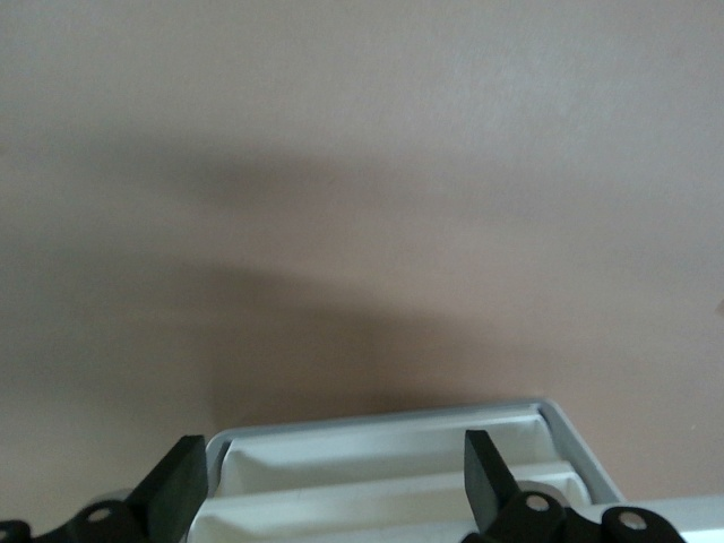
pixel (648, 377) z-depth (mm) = 362
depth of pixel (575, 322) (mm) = 343
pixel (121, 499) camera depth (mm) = 110
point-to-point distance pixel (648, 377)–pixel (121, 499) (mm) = 391
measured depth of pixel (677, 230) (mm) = 320
